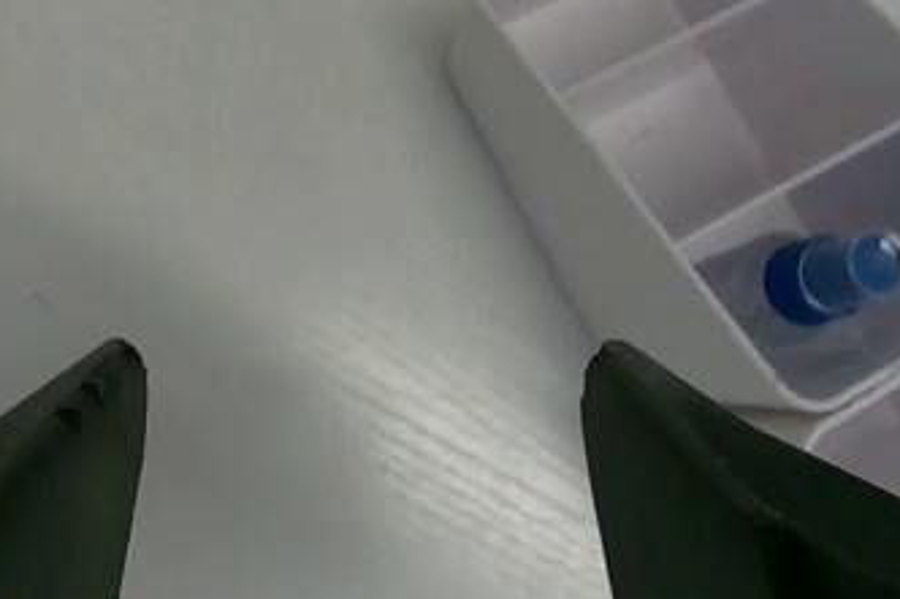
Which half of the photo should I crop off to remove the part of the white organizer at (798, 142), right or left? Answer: right
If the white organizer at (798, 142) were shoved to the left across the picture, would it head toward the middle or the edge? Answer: the middle
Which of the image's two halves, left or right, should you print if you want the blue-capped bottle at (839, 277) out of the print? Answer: left
